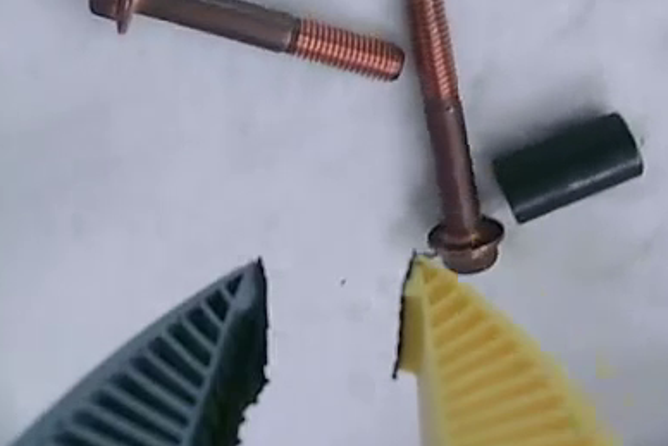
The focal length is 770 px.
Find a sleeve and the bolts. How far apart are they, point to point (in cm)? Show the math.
Sleeve: pixel (565, 164), depth ≈ 19.5 cm
Bolts: pixel (243, 23), depth ≈ 18.8 cm
Difference in the image plane ≈ 8.7 cm
Depth difference = 19.5 - 18.8 = 0.7 cm
Distance = √(difference in the image plane² + depth difference²) = √(8.7² + 0.7²) = 8.7 cm
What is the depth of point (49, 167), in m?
0.211
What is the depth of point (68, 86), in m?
0.204
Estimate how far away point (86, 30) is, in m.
0.198
